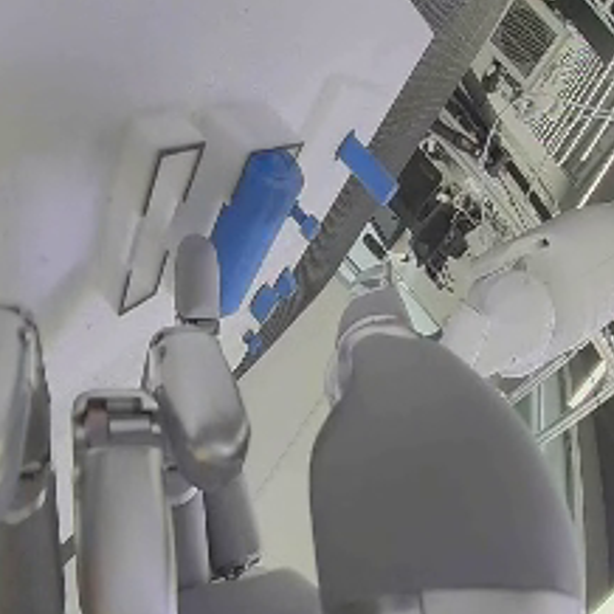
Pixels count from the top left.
How far is it from point (7, 97) over to point (559, 260), in centimeters? Answer: 42
Is point (114, 376) nearer the camera than point (7, 97), or is it the reverse? Answer: point (7, 97)
Does point (559, 260) or point (60, 125) sit farther from the camera? Answer: point (559, 260)
Tell me which of point (130, 91) and point (556, 336) sits nearer to the lens. Answer: point (130, 91)
dist point (60, 125) to point (130, 91), in centimeters? Answer: 2
At what distance from the camera does point (564, 319) appear, in centimeters? Answer: 33
